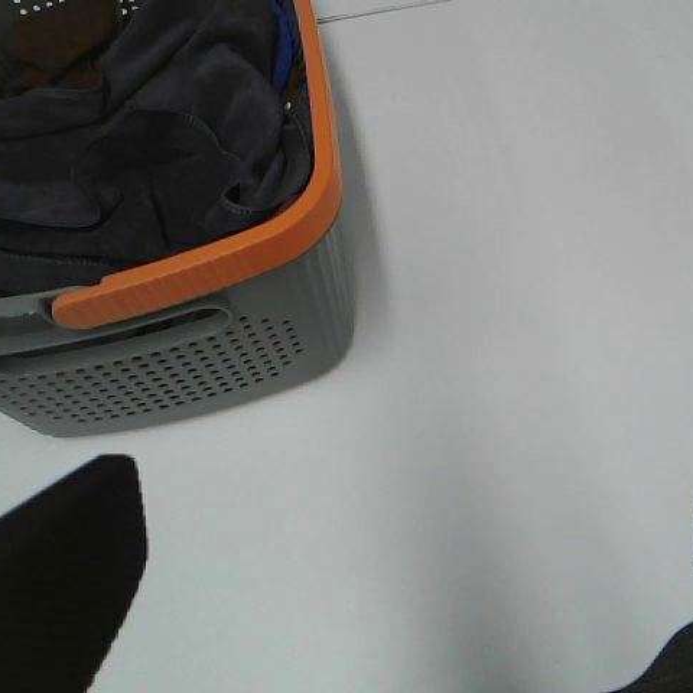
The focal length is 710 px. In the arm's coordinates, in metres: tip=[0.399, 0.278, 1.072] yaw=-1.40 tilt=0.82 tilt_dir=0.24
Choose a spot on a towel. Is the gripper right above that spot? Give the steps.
Towel: pixel (136, 130)
Going straight down, the gripper lands at: (443, 619)
Gap right in the image ≈ -0.204 m
Gap up in the image ≈ 0.296 m
Image right, in the arm's axes = (cos(yaw), sin(yaw)) = (cos(-1.40), sin(-1.40)) = (0.170, -0.985)
Image up, in the arm's axes = (-sin(yaw), cos(yaw)) = (0.985, 0.170)
Move = gap right * image right + gap up * image up = -0.204 * (0.170, -0.985) + 0.296 * (0.985, 0.170) = (0.257, 0.251) m
Target = tip + move = (0.399, 0.278) + (0.257, 0.251) = (0.656, 0.529) m
Length of the move = sqrt(0.257^2 + 0.251^2) = 0.359 m
Lined up (within 0.02 m)? 0.359 >= 0.02, so no
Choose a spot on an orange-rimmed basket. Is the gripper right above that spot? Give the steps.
Orange-rimmed basket: pixel (178, 368)
Going straight down, the gripper lands at: (443, 619)
Gap right in the image ≈ -0.153 m
Gap up in the image ≈ 0.128 m
Image right, in the arm's axes = (cos(yaw), sin(yaw)) = (cos(-1.40), sin(-1.40)) = (0.170, -0.985)
Image up, in the arm's axes = (-sin(yaw), cos(yaw)) = (0.985, 0.170)
Move = gap right * image right + gap up * image up = -0.153 * (0.170, -0.985) + 0.128 * (0.985, 0.170) = (0.100, 0.172) m
Target = tip + move = (0.399, 0.278) + (0.100, 0.172) = (0.499, 0.450) m
Length of the move = sqrt(0.100^2 + 0.172^2) = 0.199 m
Lined up (within 0.02 m)? 0.199 >= 0.02, so no
